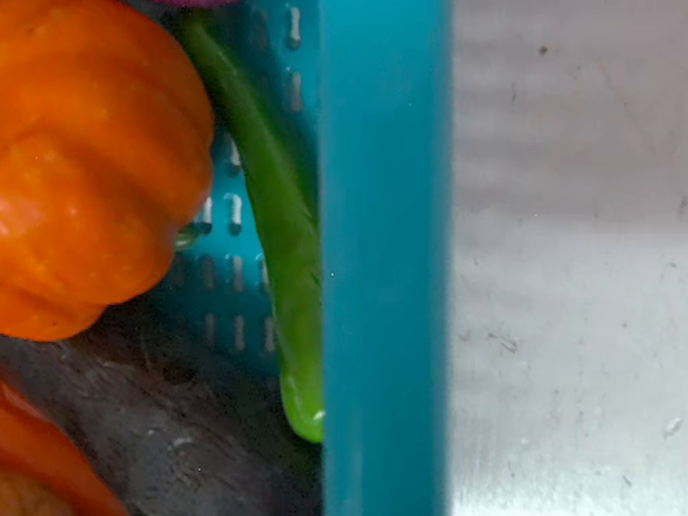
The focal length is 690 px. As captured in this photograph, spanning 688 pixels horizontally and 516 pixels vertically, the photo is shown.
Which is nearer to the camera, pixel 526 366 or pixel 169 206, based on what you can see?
pixel 169 206

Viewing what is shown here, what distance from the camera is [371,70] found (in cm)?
6.6

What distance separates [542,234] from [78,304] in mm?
106

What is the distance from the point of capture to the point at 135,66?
14.0cm

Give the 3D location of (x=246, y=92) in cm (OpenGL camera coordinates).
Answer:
(-2.3, 3.7, -16.4)

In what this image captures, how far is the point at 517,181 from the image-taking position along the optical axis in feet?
0.541

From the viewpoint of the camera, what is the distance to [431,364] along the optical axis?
7.0cm

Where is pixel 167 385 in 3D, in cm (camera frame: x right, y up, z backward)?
(-4.1, -2.7, -16.6)

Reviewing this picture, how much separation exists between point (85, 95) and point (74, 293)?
3.8cm

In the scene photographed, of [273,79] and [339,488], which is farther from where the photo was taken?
[273,79]

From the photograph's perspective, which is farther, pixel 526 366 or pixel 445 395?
pixel 526 366

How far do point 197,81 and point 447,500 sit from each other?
106 mm

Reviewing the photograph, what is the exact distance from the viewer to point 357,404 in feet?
0.232

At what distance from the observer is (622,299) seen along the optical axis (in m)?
0.161

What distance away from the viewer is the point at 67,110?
0.134m

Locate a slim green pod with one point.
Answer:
(275,216)

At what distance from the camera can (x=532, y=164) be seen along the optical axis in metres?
0.163

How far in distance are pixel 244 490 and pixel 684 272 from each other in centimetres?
10.9
